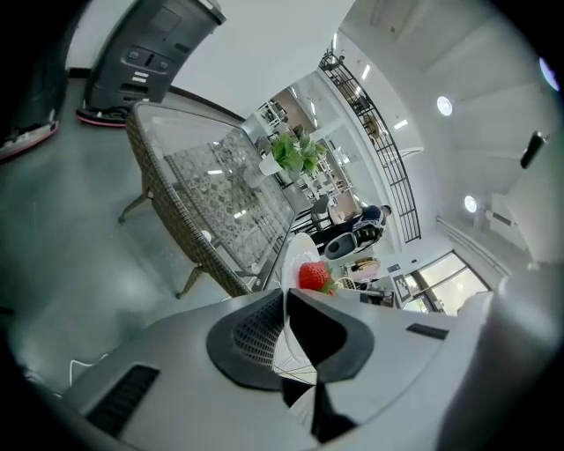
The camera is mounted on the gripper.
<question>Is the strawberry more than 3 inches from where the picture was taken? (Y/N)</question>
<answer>Y</answer>
